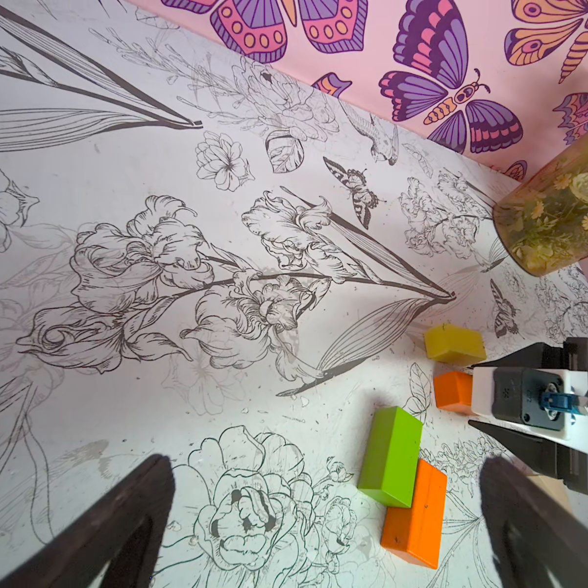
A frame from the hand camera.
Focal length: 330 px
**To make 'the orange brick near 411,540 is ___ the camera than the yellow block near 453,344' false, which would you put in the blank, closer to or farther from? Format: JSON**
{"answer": "farther from"}

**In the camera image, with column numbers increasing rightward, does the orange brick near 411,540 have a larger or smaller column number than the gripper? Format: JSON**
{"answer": "larger"}

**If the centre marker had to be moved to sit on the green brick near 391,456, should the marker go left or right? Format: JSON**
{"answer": "right"}

